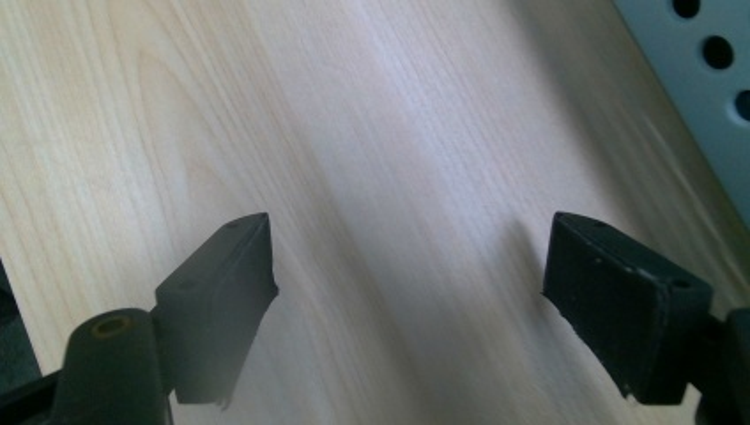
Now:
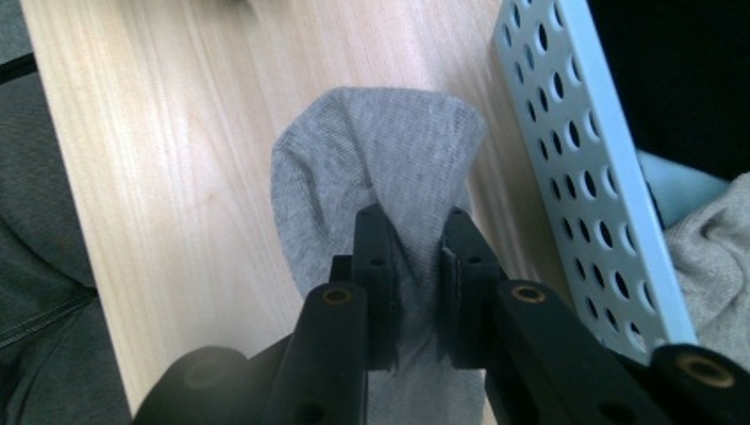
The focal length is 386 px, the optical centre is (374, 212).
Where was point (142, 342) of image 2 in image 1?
[58, 281]
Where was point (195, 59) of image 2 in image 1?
out of view
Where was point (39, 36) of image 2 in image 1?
out of view
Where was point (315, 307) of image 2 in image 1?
on the gripper
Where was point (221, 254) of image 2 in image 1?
[166, 133]
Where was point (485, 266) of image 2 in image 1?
on the gripper
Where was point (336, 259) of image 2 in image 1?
on the gripper
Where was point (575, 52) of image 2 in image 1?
out of view
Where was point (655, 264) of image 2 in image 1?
out of view
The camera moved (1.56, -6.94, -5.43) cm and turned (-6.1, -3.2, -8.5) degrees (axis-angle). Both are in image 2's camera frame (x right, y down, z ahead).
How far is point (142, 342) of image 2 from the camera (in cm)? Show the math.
Same point in image 1: (58, 281)
Lens distortion: small
With the camera's turn undone = (58, 281) rotated by (6.1, 3.2, 8.5) degrees = (91, 194)
Parallax in y = 194 - 342 = -148 px
Pixels from centre = 194 - 212 = -18 px
Depth = (focal length * move down - pixels from centre * move ahead) / parallax = (386 * (-6.94) - (-18) * (-5.43)) / (-148) = (-2678.84 - 97.74) / (-148) = -2776.58 / (-148) = 18.8 cm
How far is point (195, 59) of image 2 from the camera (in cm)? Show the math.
Same point in image 1: out of view, so can't triangulate
Depth ~ 18.3 cm
